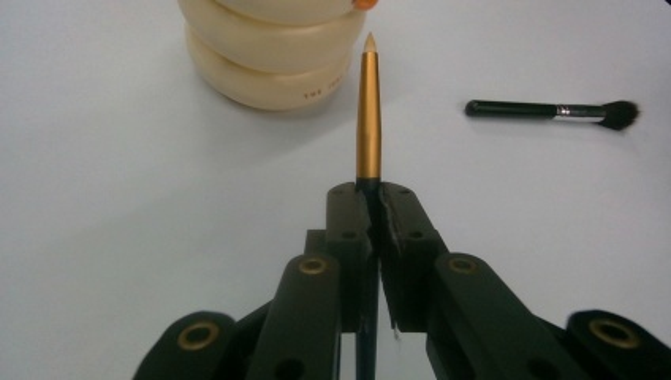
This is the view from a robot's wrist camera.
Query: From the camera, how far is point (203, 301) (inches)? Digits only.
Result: 6.5
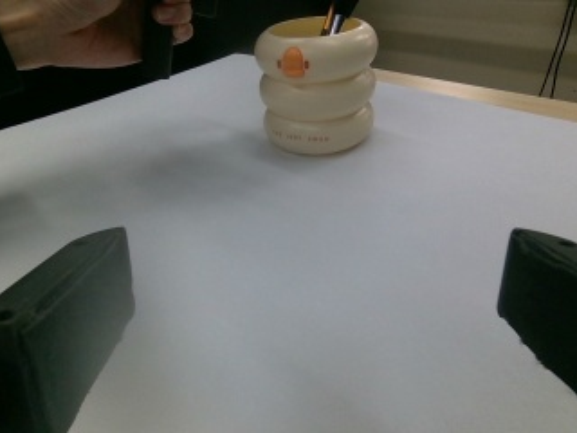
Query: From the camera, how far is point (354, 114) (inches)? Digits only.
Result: 13.1
